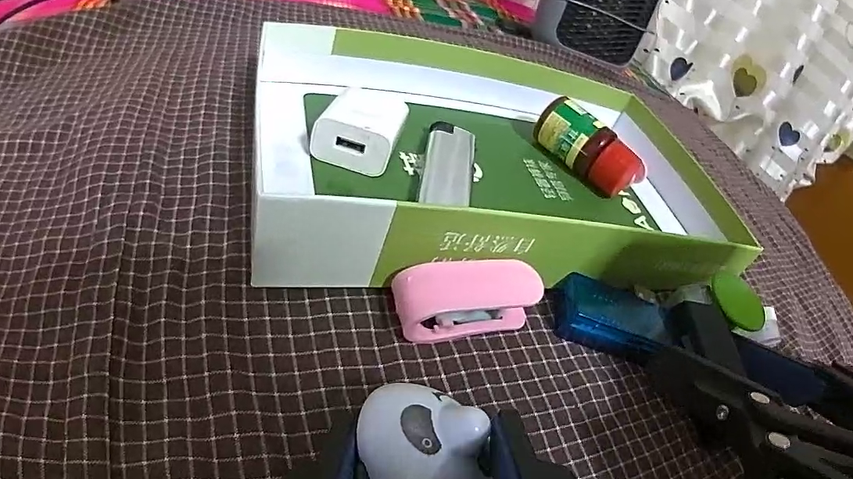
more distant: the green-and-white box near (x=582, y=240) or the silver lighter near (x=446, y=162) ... silver lighter
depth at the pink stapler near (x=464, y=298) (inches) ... 5.6
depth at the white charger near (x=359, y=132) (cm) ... 17.9
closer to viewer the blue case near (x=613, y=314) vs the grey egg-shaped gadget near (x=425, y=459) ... grey egg-shaped gadget
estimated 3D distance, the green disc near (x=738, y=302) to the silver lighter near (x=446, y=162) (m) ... 0.143
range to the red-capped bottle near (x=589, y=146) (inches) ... 9.0
